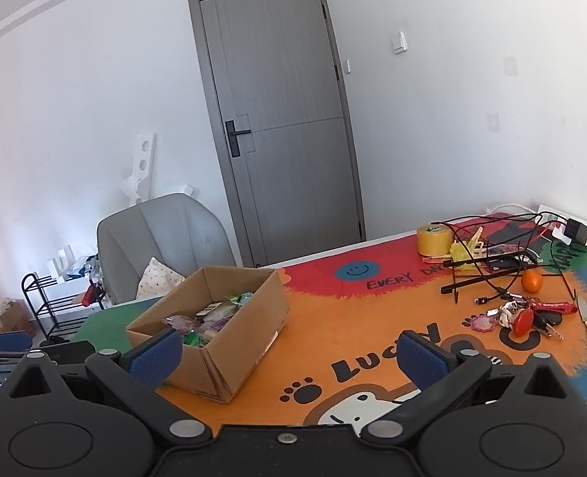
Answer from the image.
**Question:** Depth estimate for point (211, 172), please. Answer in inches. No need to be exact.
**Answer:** Depth: 81 in.

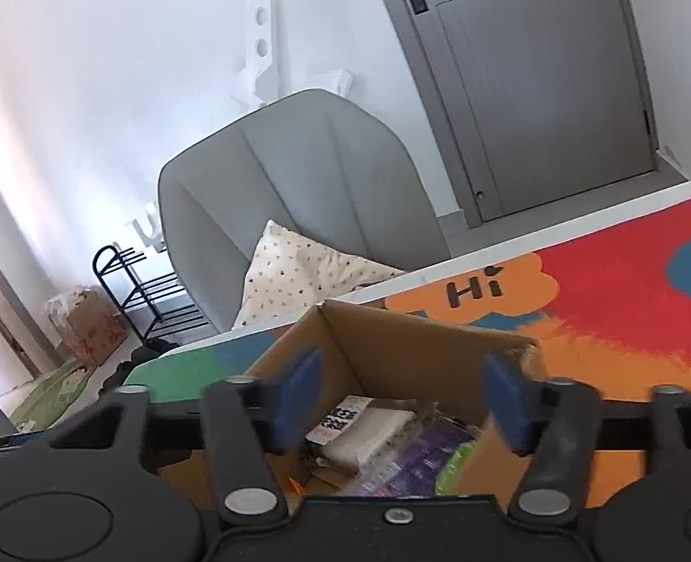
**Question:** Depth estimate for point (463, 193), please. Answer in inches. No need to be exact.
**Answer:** Depth: 76 in.

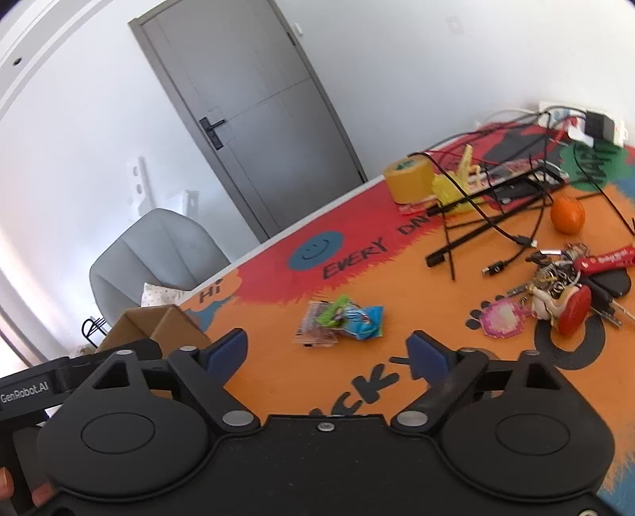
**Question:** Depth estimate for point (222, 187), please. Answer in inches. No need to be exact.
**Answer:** Depth: 72 in.

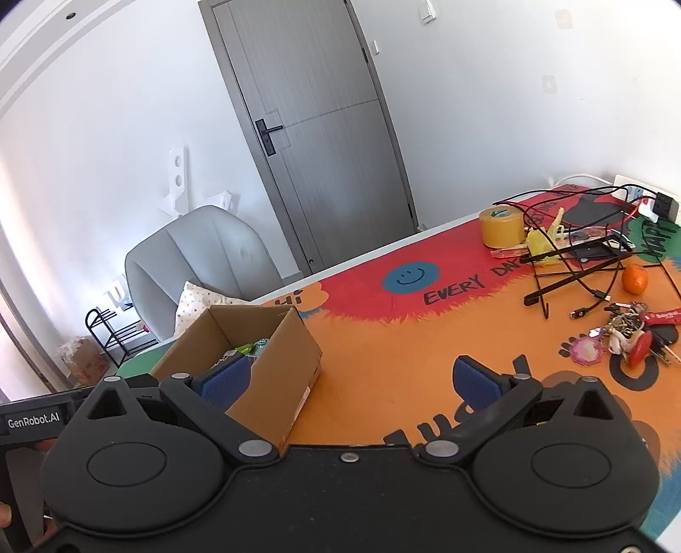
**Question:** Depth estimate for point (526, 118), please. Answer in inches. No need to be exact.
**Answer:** Depth: 30 in.

